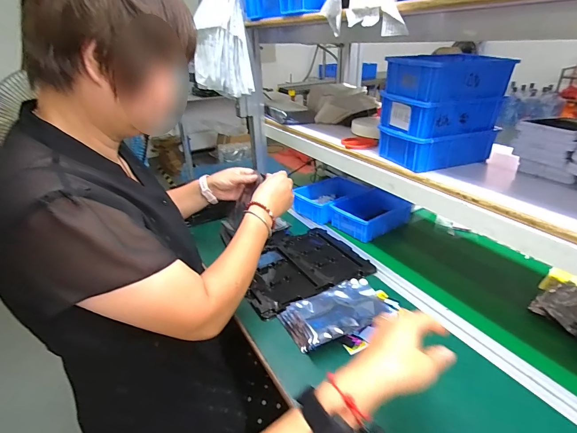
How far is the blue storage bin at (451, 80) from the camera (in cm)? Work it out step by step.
Edge pixels: (385, 80), (511, 76)
Actual size ≈ 22.5 cm
Apparent size = √((511 − 385)² + (80 − 76)²) = 126 px
Focal length ≈ 340 px
Distance from the camera = focal length × actual size ÷ apparent size = 340 × 22.5 ÷ 126 = 60.7 cm
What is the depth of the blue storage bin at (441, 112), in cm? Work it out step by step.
Edge pixels: (380, 114), (497, 120)
Actual size ≈ 22.1 cm
Apparent size = √((497 − 380)² + (120 − 114)²) = 117 px
Distance from the camera = focal length × actual size ÷ apparent size = 340 × 22.1 ÷ 117 = 64.2 cm
